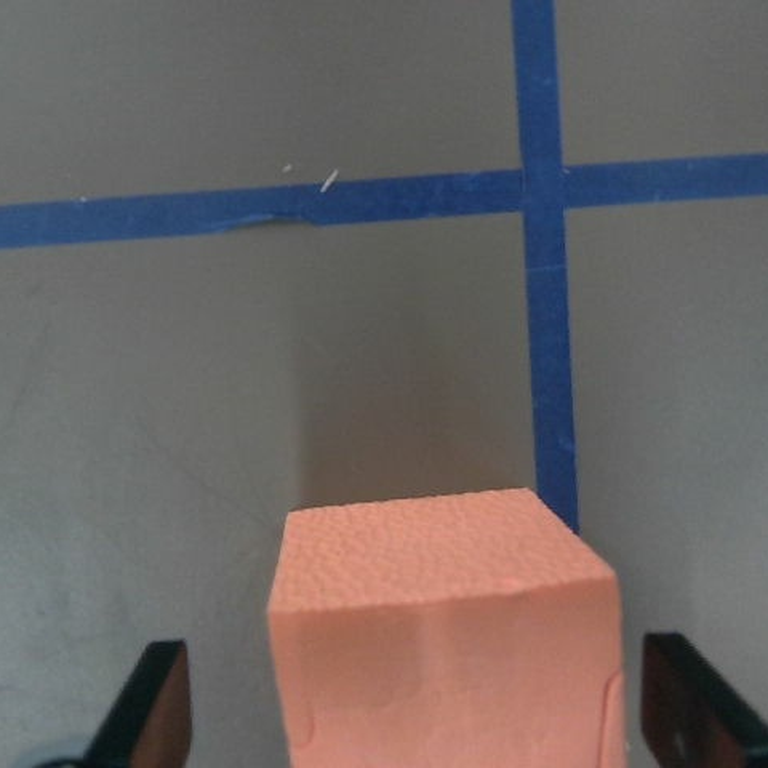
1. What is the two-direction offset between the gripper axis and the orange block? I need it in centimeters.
right by 0 / up by 2
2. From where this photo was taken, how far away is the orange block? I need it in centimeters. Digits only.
12
